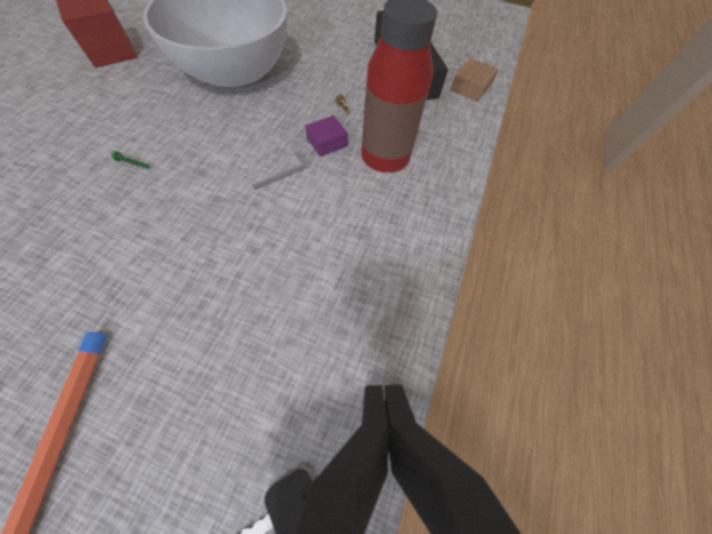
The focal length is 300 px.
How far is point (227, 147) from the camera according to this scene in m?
0.254

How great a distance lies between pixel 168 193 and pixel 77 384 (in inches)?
5.41

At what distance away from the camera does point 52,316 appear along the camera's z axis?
18.5 centimetres

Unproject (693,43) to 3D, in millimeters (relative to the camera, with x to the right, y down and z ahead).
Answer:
(1202, -794, 1078)

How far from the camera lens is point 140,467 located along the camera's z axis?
0.153 meters

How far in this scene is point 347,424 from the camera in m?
0.166

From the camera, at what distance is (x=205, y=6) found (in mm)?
291

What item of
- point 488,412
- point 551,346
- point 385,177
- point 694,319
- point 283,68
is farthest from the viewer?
point 694,319

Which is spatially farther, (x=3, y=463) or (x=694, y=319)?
(x=694, y=319)

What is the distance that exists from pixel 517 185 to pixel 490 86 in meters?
1.135

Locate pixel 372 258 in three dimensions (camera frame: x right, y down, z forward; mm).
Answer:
(11, -6, 213)

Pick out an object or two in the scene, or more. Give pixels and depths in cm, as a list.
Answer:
- block [326,136]: 24.6 cm
- hex key [284,174]: 23.9 cm
- pencil [53,436]: 15.0 cm
- bolt [342,102]: 27.7 cm
- bottle [397,85]: 18.5 cm

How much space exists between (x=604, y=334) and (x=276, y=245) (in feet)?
3.969

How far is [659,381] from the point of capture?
0.947 meters

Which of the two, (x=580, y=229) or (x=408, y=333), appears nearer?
(x=408, y=333)

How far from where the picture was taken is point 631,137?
48.71 inches

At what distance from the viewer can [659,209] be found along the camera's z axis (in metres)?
1.260

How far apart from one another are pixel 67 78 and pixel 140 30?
0.095m
